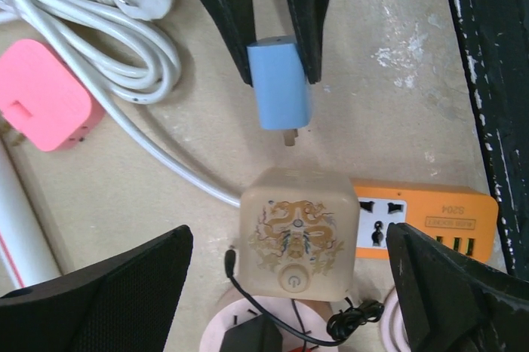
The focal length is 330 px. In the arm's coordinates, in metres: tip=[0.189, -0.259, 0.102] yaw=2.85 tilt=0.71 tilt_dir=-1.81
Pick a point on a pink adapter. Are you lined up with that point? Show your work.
Pink adapter: at (46, 103)
Spot straight below the gripper: (295, 228)
Gap right in the picture ~ -0.173 m
Gap up in the picture ~ 0.063 m
Picture right, in the arm's axes = (cos(yaw), sin(yaw)) = (cos(2.85), sin(2.85)) = (-0.958, 0.287)
Picture up, in the arm's axes = (-sin(yaw), cos(yaw)) = (-0.287, -0.958)
Move = gap right * picture right + gap up * picture up = -0.173 * (-0.958, 0.287) + 0.063 * (-0.287, -0.958) = (0.148, -0.110) m
Target = tip + move = (0.189, -0.259) + (0.148, -0.110) = (0.337, -0.369) m
Length of the move = sqrt(0.148**2 + (-0.110)**2) = 0.184 m
Lined up (within 0.02 m)? 0.184 >= 0.02, so no
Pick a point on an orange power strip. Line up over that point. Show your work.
Orange power strip: at (450, 211)
Spot straight below the gripper: (295, 228)
Gap right in the picture ~ 0.096 m
Gap up in the picture ~ -0.007 m (measured in the arm's xy plane; from this camera angle, the point appears above the landing spot)
Picture right, in the arm's axes = (cos(yaw), sin(yaw)) = (cos(2.85), sin(2.85)) = (-0.958, 0.287)
Picture up, in the arm's axes = (-sin(yaw), cos(yaw)) = (-0.287, -0.958)
Move = gap right * picture right + gap up * picture up = 0.096 * (-0.958, 0.287) + (-0.007) * (-0.287, -0.958) = (-0.090, 0.034) m
Target = tip + move = (0.189, -0.259) + (-0.090, 0.034) = (0.099, -0.225) m
Length of the move = sqrt((-0.090)**2 + 0.034**2) = 0.096 m
Lined up before moving (within 0.02 m)? 0.096 >= 0.02, so no
